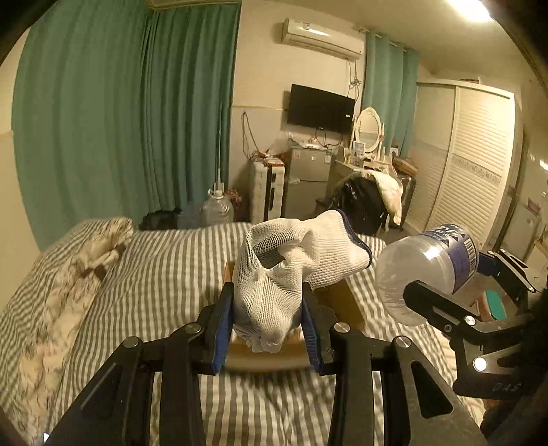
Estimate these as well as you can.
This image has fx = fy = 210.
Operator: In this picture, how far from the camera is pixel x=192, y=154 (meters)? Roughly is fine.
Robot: 1.9 m from the camera.
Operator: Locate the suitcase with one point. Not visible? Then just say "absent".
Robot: x=267, y=192
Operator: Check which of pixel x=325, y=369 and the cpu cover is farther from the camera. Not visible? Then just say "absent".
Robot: absent
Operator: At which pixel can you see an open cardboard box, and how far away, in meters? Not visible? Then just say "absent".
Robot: x=348, y=302, 0.3 m
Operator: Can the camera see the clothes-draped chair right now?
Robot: yes
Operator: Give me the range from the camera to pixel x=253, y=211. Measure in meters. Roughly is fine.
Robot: Its depth is about 1.9 m.
